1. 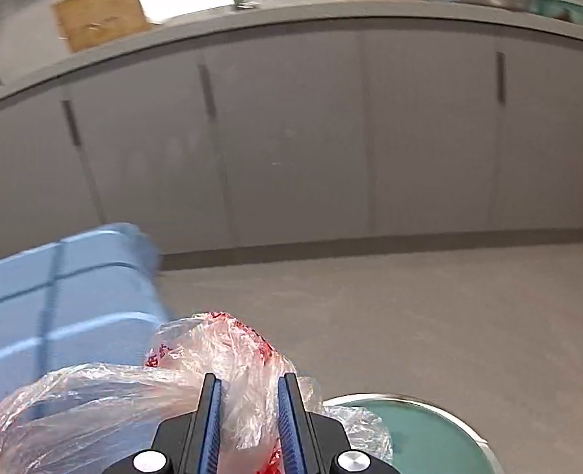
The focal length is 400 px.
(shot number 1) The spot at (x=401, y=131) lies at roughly 108.1 cm from the camera.
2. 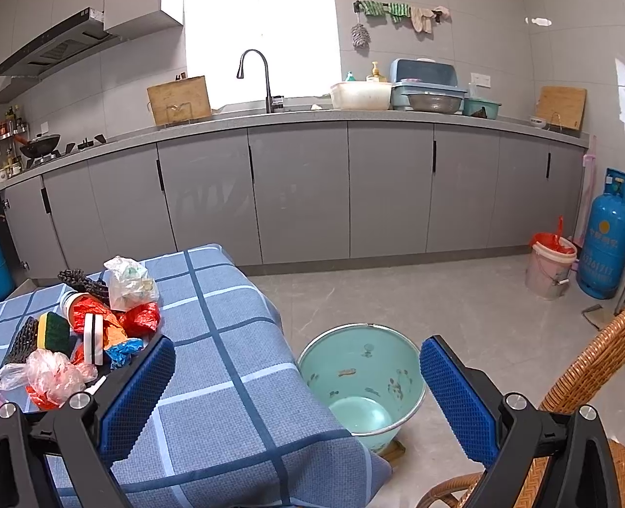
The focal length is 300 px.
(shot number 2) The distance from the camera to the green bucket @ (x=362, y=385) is 60.3 cm.
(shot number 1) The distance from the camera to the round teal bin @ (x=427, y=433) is 30.6 cm.
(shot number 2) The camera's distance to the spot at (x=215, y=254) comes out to 64.5 cm.
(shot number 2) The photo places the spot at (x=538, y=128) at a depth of 131.3 cm.
